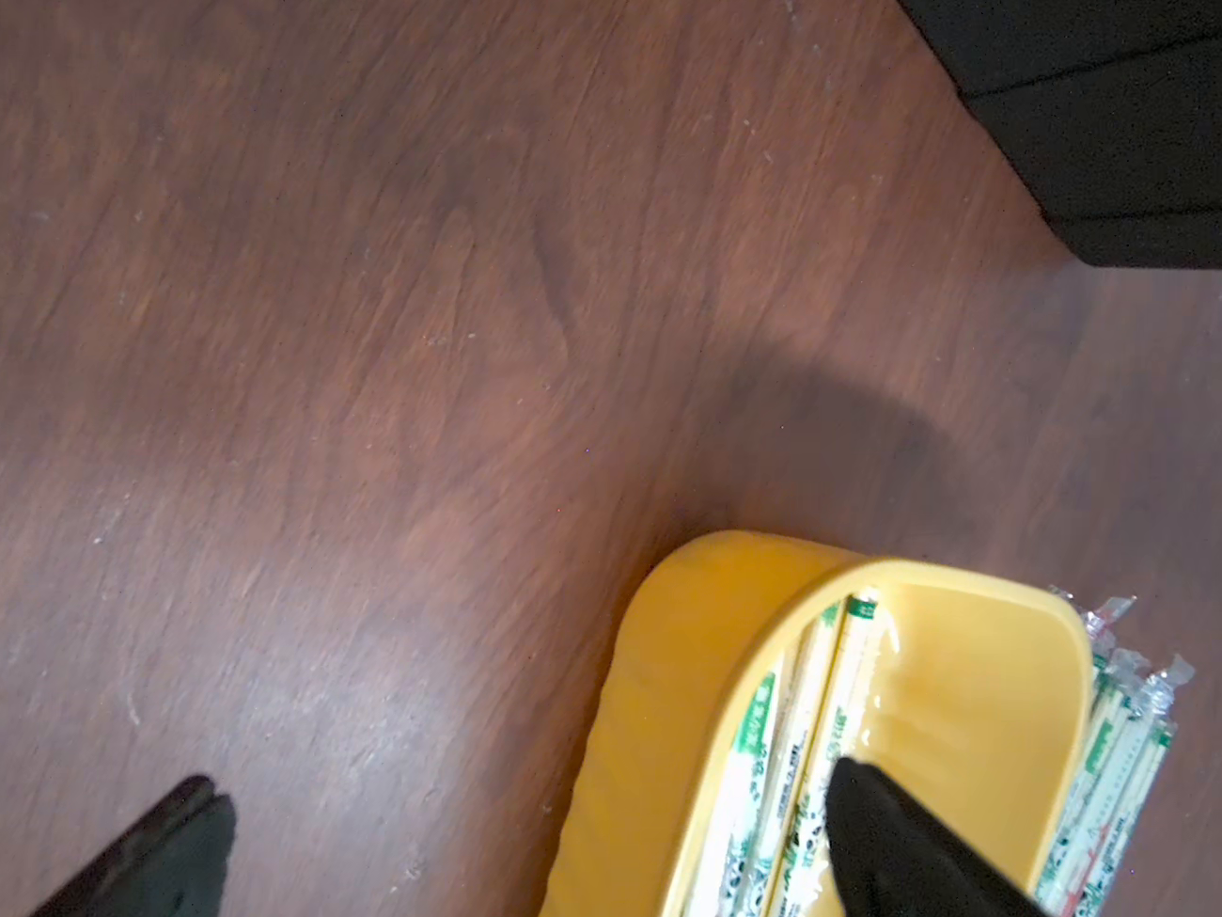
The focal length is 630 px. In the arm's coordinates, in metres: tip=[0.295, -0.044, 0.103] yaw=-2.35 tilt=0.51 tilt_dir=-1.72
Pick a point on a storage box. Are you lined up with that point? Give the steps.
Storage box: at (634, 730)
Where the gripper would land: (408, 564)
Error right in the picture ≈ 0.055 m
Error up in the picture ≈ -0.044 m
Picture right, in the arm's axes = (cos(yaw), sin(yaw)) = (cos(-2.35), sin(-2.35)) = (-0.703, -0.711)
Picture up, in the arm's axes = (-sin(yaw), cos(yaw)) = (0.711, -0.703)
Move = error right × picture right + error up × picture up = 0.055 × (-0.703, -0.711) + (-0.044) × (0.711, -0.703) = (-0.070, -0.008) m
Goal = tip + move = (0.295, -0.044) + (-0.070, -0.008) = (0.225, -0.052) m
Distance to move = √((-0.070)² + (-0.008)²) = 0.070 m
Lined up (within 0.02 m)? 0.070 ≥ 0.02, so no
